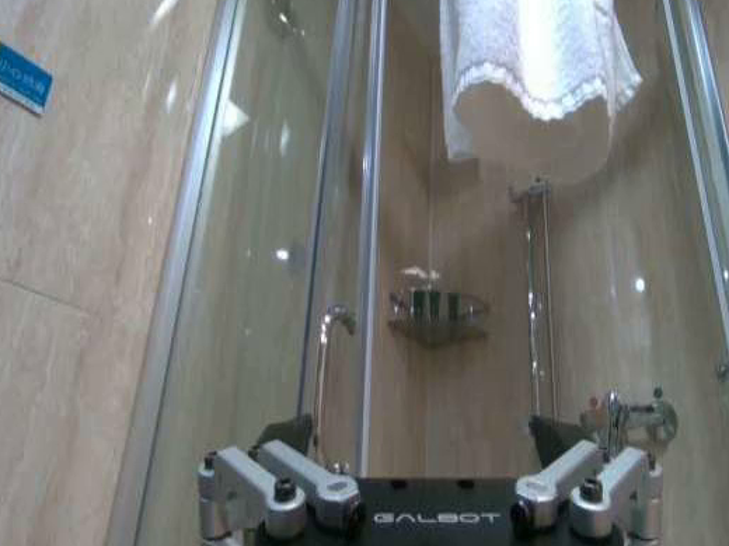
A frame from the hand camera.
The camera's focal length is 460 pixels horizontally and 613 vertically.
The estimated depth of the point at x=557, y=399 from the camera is 1164 mm.
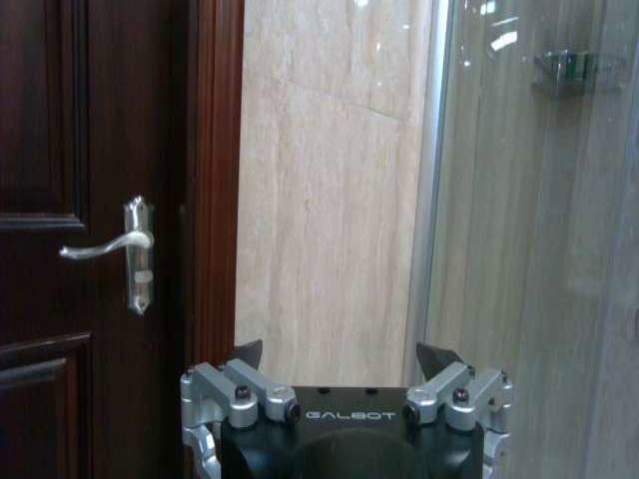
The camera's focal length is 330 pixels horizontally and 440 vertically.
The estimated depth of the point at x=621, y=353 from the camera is 567 mm.
